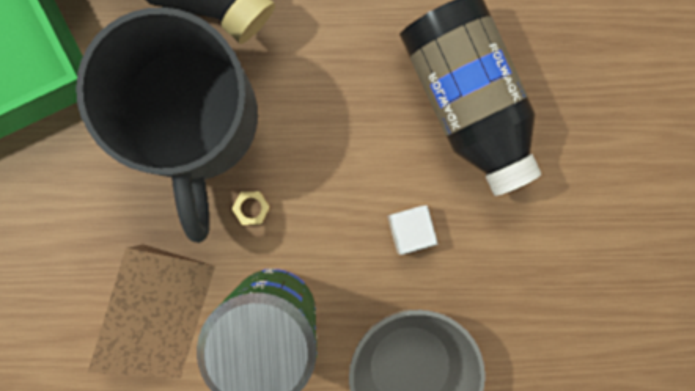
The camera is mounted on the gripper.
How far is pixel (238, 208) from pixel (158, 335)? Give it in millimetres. 89
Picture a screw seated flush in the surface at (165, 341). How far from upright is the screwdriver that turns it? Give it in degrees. 42
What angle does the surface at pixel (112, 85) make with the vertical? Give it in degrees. 0
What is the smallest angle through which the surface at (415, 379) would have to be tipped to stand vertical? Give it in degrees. 90
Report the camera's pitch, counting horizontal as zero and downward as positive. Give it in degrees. 87
